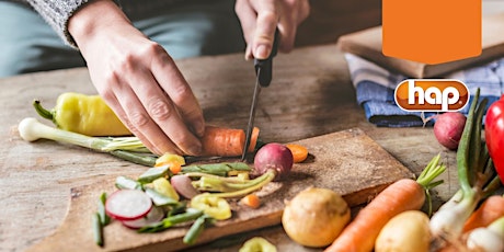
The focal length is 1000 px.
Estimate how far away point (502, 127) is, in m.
1.07
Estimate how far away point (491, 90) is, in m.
1.32
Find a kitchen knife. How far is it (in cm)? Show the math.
Location: (260, 83)
Edges: (241, 159), (277, 30)
Apparent size = √((277 − 241)² + (159 − 30)²) = 134 px
Physical size ≈ 16.2 cm
Depth = focal length × physical size / apparent size = 1000 × 16.2 / 134 = 120.9 cm
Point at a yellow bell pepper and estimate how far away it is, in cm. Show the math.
Location: (83, 115)
Edges: (33, 103), (130, 133)
Apparent size = √((130 − 33)² + (133 − 103)²) = 102 px
Physical size ≈ 12.6 cm
Depth = focal length × physical size / apparent size = 1000 × 12.6 / 102 = 123.5 cm
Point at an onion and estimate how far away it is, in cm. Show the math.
Location: (316, 217)
Edges: (284, 227), (347, 206)
Apparent size = √((347 − 284)² + (227 − 206)²) = 66 px
Physical size ≈ 6.7 cm
Depth = focal length × physical size / apparent size = 1000 × 6.7 / 66 = 101.5 cm
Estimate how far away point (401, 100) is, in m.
1.28
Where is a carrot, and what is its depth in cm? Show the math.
Location: (226, 141)
Edges: (202, 142), (256, 139)
Apparent size = √((256 − 202)² + (142 − 139)²) = 54 px
Physical size ≈ 6.5 cm
Depth = focal length × physical size / apparent size = 1000 × 6.5 / 54 = 120.4 cm
